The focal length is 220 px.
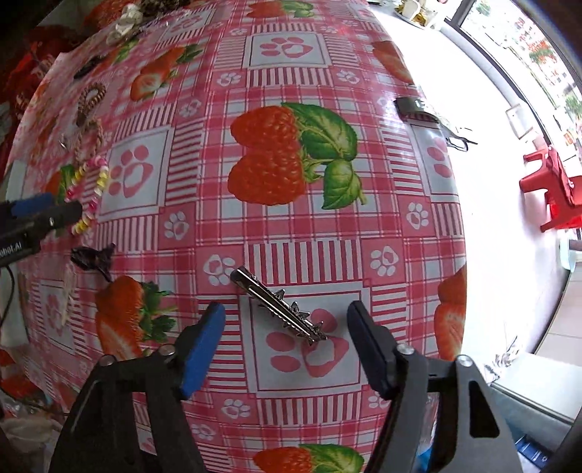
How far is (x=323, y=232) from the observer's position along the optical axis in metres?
0.129

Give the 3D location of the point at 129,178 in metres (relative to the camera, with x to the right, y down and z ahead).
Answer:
(-0.119, -0.053, 0.135)

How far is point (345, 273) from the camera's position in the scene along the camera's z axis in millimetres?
127

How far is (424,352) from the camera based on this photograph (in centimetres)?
11.9

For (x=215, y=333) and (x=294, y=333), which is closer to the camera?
(x=215, y=333)

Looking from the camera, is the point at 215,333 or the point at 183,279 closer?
the point at 215,333

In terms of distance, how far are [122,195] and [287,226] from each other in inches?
5.05

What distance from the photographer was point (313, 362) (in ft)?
0.400

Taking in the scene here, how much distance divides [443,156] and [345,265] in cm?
12.4

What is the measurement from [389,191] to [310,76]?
0.112 meters

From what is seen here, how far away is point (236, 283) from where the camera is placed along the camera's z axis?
0.125 meters

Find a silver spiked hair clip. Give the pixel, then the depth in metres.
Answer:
(278, 307), 0.121 metres

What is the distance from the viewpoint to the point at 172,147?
137 millimetres

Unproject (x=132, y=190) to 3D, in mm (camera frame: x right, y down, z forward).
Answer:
(-113, -43, 134)

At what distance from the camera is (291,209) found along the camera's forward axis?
0.131 meters

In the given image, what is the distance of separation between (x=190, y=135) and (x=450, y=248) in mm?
202

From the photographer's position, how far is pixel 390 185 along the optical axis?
132 mm

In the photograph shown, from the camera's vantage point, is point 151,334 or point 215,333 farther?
point 151,334
